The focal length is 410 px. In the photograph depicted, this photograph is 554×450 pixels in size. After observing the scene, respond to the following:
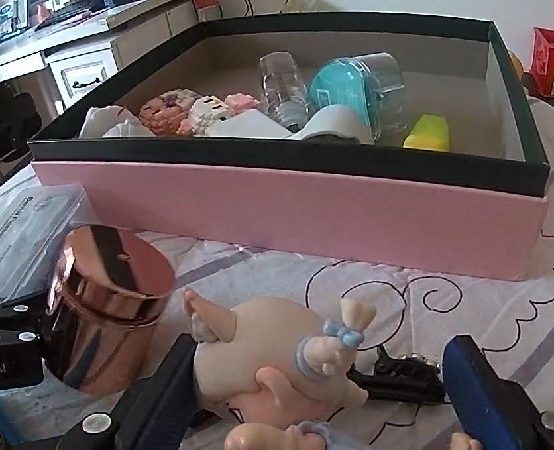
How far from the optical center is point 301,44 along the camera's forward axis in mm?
353

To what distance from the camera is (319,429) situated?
0.080 metres

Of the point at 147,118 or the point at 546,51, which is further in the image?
the point at 546,51

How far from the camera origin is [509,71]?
20.8 centimetres

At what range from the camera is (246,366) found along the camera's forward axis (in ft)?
0.290

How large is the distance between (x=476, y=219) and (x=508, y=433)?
98mm

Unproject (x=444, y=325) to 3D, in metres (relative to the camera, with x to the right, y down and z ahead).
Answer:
(0.065, 0.039, 0.147)

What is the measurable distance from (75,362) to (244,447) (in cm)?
9.2

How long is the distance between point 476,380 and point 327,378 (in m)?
0.034

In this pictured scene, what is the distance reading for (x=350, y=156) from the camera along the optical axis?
15.0 cm

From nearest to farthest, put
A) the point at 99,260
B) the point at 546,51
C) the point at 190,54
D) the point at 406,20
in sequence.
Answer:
the point at 99,260 → the point at 406,20 → the point at 190,54 → the point at 546,51

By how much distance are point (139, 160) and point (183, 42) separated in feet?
0.708

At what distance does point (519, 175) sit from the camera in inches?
5.08

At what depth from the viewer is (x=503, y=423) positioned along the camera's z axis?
2.56 inches

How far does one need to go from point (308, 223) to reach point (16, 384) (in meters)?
0.139

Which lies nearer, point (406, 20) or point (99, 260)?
point (99, 260)

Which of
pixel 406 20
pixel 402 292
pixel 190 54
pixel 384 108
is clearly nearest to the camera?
pixel 402 292

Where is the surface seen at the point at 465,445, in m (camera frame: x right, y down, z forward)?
(0.039, 0.047, 0.071)

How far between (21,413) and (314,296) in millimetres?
144

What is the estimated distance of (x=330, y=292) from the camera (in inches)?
6.72

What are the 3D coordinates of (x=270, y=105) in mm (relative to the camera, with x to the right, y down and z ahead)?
(-6, -80, 265)

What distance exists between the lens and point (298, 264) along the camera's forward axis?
0.187m

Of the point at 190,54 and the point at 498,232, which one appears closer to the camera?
the point at 498,232
